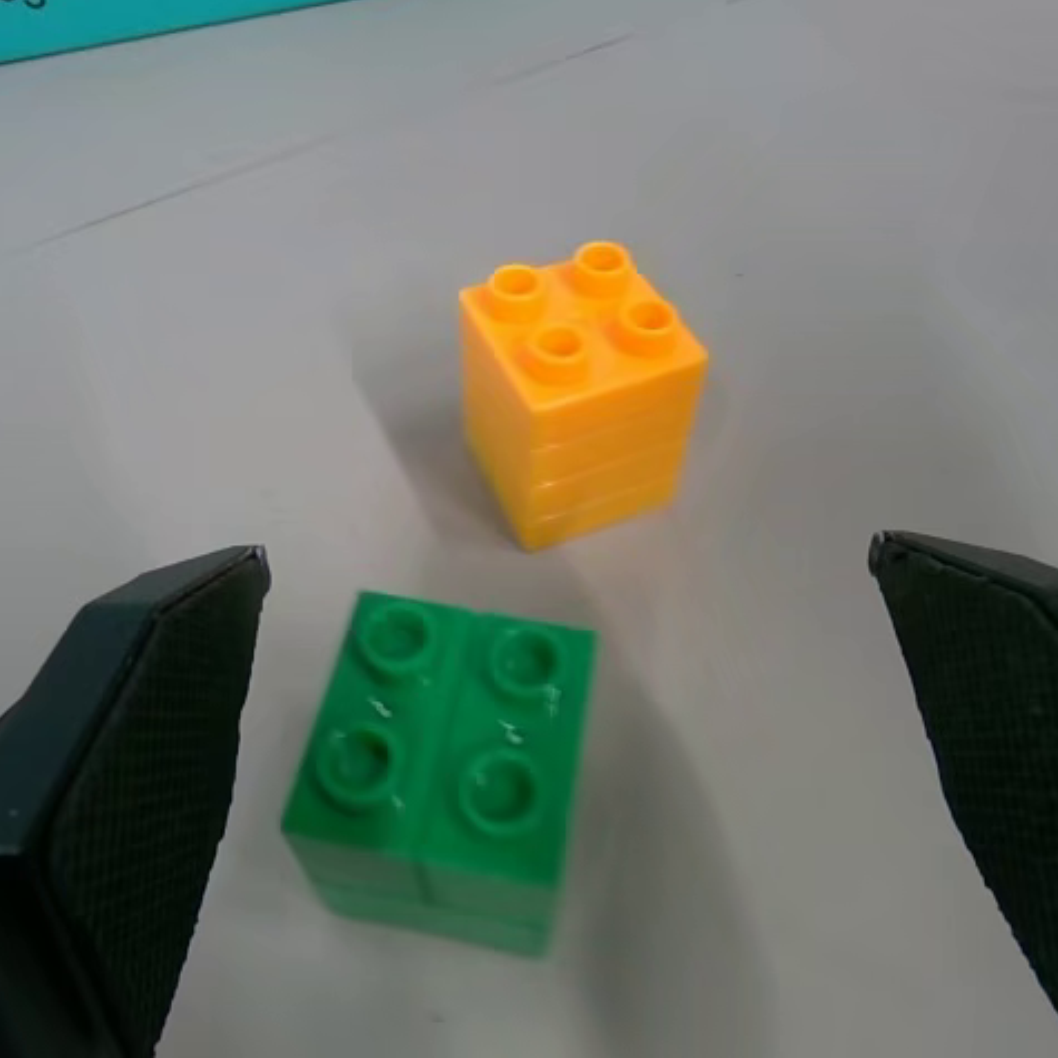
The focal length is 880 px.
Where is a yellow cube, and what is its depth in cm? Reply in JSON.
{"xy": [578, 390], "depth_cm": 13.3}
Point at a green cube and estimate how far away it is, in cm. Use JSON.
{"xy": [444, 767], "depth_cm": 10.3}
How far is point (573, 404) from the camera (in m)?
0.133
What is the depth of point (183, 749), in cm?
7.4
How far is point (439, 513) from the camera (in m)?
0.165
